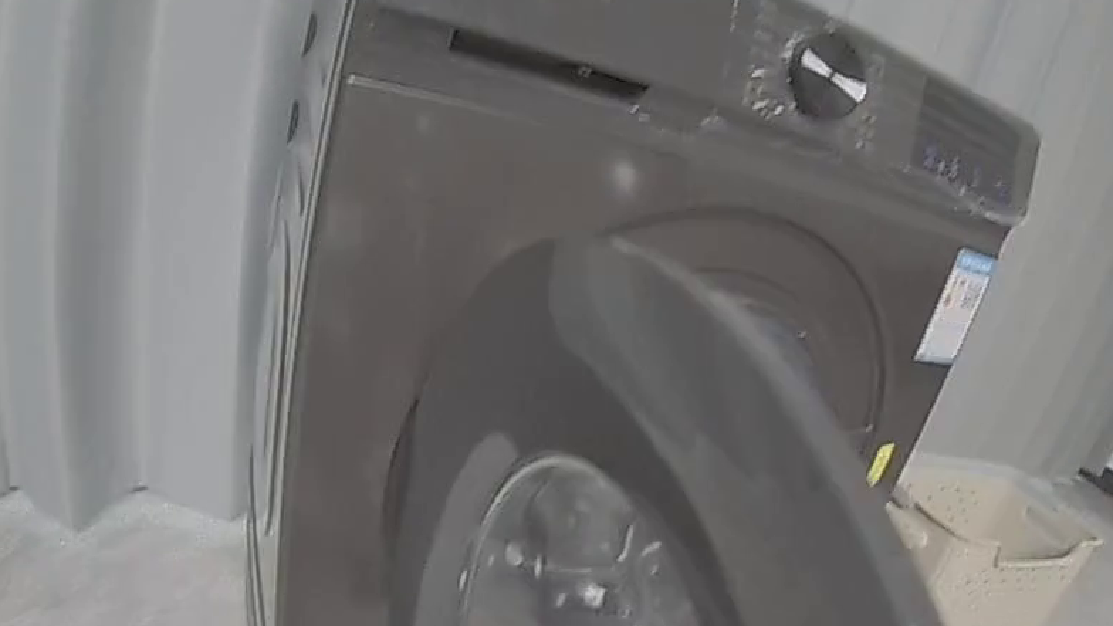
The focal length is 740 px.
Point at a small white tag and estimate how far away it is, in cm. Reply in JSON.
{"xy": [973, 271], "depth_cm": 65.1}
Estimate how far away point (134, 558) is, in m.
0.919
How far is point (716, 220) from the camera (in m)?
0.502
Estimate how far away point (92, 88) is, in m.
0.697
